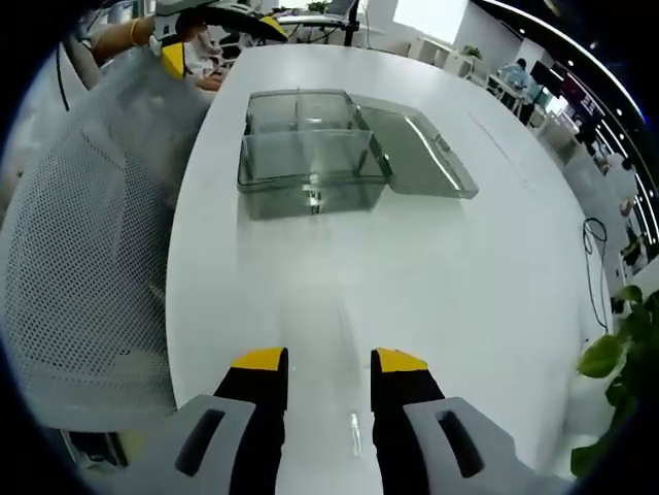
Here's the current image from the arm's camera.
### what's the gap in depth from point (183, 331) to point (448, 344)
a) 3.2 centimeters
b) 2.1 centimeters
b

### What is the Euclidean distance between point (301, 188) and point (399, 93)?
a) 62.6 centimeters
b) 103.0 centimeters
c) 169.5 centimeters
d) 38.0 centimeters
d

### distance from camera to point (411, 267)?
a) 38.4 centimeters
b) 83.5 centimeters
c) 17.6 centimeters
c

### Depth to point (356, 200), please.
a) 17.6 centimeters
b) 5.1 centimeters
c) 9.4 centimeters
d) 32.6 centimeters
a

